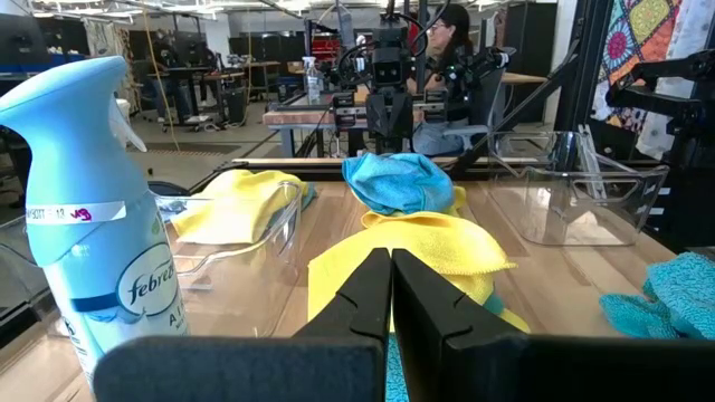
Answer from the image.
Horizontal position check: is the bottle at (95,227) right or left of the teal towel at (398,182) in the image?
Left
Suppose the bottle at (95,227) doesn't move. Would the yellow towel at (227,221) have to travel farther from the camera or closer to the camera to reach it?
Closer
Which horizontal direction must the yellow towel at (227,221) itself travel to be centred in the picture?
Right
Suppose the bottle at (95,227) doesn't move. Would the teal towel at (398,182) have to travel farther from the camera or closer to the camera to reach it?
Closer
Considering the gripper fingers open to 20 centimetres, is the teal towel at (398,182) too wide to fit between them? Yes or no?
No
